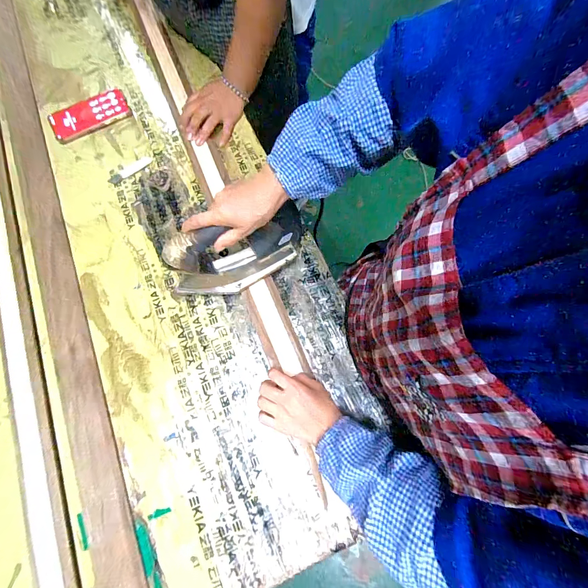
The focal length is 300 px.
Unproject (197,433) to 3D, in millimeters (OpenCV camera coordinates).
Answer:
(-148, 214, 465)

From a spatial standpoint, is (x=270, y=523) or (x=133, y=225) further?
(x=133, y=225)

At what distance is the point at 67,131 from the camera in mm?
624

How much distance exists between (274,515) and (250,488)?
1.94 inches

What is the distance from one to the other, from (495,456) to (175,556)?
0.446 metres

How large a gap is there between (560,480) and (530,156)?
0.190 m

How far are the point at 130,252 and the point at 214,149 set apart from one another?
26.5 cm

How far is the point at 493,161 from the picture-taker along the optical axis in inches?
8.17

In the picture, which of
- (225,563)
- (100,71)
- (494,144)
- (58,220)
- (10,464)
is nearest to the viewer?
(494,144)

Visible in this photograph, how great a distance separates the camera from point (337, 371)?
1.615 feet

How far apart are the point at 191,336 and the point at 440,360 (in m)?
0.406

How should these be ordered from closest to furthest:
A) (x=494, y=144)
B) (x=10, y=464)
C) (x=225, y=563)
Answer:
(x=494, y=144)
(x=225, y=563)
(x=10, y=464)

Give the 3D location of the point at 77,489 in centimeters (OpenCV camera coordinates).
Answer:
(-32.0, 28.9, 44.8)

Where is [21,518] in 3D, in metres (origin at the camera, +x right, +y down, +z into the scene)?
(-0.395, 0.324, 0.438)

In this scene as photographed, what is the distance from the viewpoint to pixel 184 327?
517 millimetres

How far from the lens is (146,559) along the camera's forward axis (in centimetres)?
41.7

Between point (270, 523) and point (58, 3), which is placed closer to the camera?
point (270, 523)

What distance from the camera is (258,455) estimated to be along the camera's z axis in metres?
0.456

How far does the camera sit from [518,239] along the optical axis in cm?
19.2

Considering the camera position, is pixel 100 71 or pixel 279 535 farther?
pixel 100 71

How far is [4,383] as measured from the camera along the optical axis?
48.8 cm

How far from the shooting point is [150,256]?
0.554 meters

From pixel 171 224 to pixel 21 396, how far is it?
0.368 m
